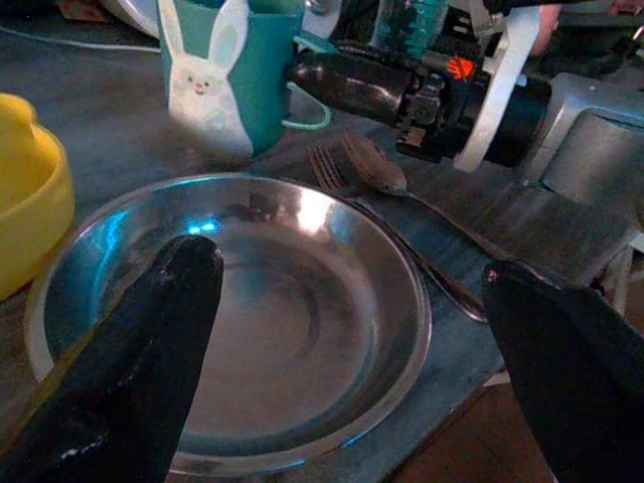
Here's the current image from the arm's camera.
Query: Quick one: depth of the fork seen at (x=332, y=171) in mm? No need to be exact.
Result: 295 mm.
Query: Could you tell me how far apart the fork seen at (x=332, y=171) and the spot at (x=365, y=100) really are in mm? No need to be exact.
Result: 85 mm.
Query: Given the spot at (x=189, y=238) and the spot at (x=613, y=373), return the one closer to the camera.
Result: The spot at (x=613, y=373).
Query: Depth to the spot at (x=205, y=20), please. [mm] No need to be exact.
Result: 205 mm.
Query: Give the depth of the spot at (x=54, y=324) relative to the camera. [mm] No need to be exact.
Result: 150 mm.
